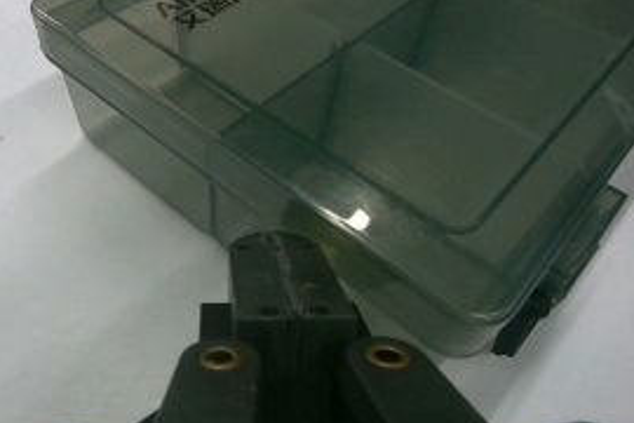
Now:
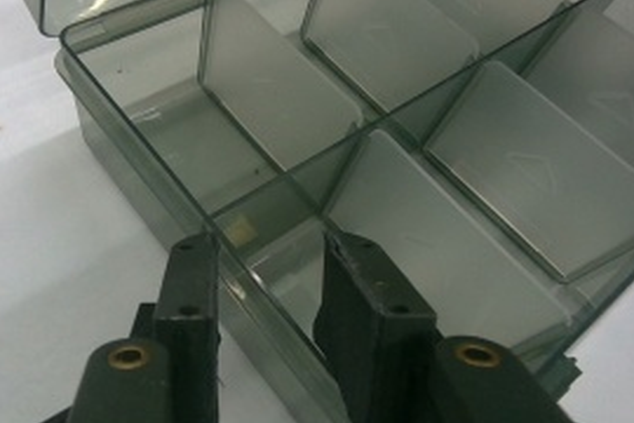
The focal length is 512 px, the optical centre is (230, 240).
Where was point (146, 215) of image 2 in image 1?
[153, 183]
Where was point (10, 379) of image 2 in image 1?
[43, 354]
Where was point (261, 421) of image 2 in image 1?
hidden
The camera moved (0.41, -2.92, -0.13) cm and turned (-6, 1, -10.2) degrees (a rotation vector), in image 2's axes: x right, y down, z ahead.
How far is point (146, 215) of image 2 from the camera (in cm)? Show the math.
Match in image 1: (153, 183)
Lens distortion: small
With the camera's turn undone = (153, 183) rotated by (6, -1, 10.2) degrees = (159, 114)
Disparity in y = 114 - 215 = -101 px
Pixels from centre = 114 - 240 = -126 px
Depth = (focal length * move down - pixels from centre * move ahead) / disparity = (512 * (-2.92) - (-126) * (-0.13)) / (-101) = (-1495.04 - 16.38) / (-101) = -1511.42 / (-101) = 15.0 cm
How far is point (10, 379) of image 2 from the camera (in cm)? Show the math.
Match in image 1: (43, 354)
Lens distortion: small
With the camera's turn undone = (43, 354) rotated by (6, -1, 10.2) degrees = (23, 264)
Disparity in y = 264 - 379 = -115 px
Pixels from centre = 264 - 240 = 24 px
Depth = (focal length * move down - pixels from centre * move ahead) / disparity = (512 * (-2.92) - 24 * (-0.13)) / (-115) = (-1495.04 - (-3.12)) / (-115) = -1491.92 / (-115) = 13.0 cm
